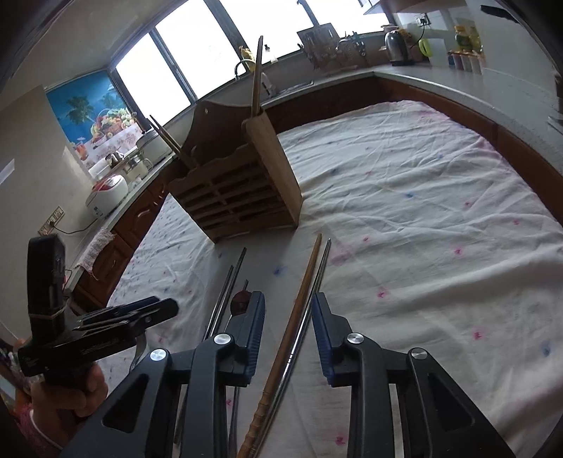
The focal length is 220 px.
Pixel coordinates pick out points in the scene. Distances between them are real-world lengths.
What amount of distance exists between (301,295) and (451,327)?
132 millimetres

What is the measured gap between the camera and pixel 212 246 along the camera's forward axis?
12.40 inches

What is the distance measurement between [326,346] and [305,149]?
40.9cm

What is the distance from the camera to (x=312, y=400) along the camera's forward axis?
124mm

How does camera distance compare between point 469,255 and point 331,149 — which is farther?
point 331,149

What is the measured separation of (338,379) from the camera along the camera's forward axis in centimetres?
6.6

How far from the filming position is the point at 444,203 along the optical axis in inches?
7.30

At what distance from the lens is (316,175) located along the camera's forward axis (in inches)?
12.87

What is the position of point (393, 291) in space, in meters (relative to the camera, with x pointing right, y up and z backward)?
(0.087, -0.041, -0.157)

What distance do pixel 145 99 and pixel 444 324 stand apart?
8.802ft

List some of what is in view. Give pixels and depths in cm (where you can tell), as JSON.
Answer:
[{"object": "rice cooker", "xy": [106, 192], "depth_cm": 98.4}, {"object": "wooden utensil caddy", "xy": [243, 190], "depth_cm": 23.9}, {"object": "wooden chopstick", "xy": [299, 310], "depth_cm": 18.3}, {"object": "kettle", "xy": [396, 48]}]

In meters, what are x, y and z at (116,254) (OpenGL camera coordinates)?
(-0.869, -0.065, -0.861)

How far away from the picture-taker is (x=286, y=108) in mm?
1055

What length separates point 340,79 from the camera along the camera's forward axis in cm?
89.4

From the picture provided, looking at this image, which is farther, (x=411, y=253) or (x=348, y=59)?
(x=348, y=59)

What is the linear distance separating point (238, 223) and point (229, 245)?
36 mm

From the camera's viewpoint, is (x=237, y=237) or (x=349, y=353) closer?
(x=349, y=353)

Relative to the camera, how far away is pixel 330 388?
126 mm
